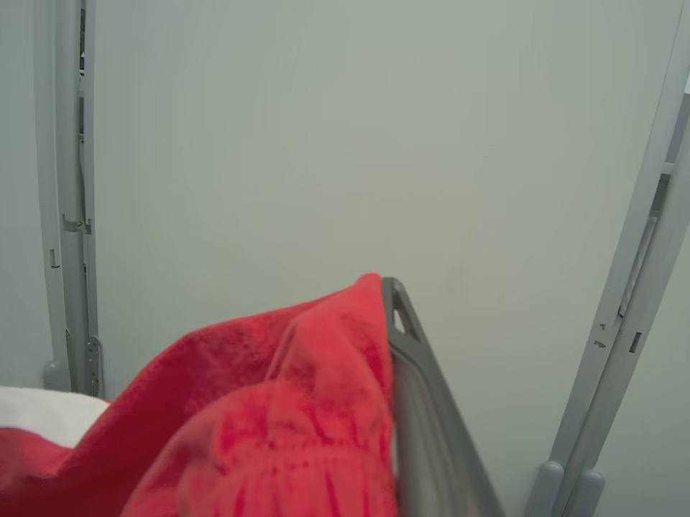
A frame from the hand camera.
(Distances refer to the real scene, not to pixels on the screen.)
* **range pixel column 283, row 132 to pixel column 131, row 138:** 0.315 m
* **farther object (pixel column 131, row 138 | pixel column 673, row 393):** Pixel column 131, row 138
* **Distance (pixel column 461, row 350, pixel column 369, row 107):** 0.428 m
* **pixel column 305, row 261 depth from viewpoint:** 0.646 m
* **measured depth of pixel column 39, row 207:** 0.639 m
